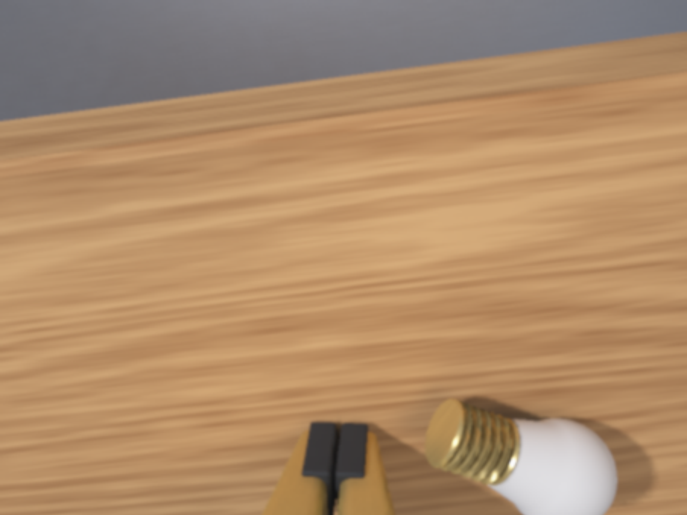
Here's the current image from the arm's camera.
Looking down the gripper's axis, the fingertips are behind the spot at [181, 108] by 1.9 centimetres.
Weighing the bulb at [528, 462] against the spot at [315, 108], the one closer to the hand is the bulb at [528, 462].
